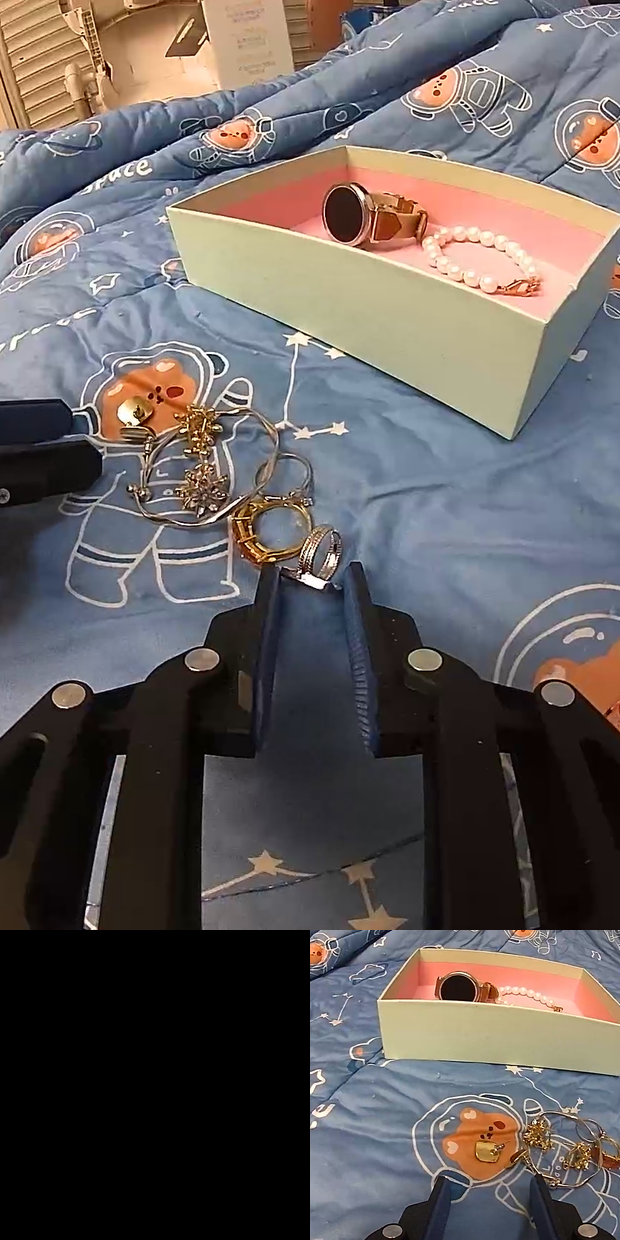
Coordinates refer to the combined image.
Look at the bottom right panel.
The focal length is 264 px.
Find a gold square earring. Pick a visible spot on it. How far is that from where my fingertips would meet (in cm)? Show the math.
Where the fingertips would meet: at (490, 1182), depth ≈ 13.1 cm
Gold square earring: at (487, 1154), depth ≈ 14.1 cm
Ahead = object depth - fingertip depth = 14.1 - 13.1 = 1.0 cm
Right of the fingertips ≈ -0.2 cm
Down from the fingertips ≈ -1.3 cm
Total distance = √(ahead² + right² + down²) = √(1.0² + (-0.2)² + (-1.3)²) = 1.7 cm
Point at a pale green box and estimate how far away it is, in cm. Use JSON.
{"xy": [505, 1040], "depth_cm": 17.9}
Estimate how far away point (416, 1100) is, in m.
0.158
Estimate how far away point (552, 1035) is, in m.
0.177
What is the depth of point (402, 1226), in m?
0.081
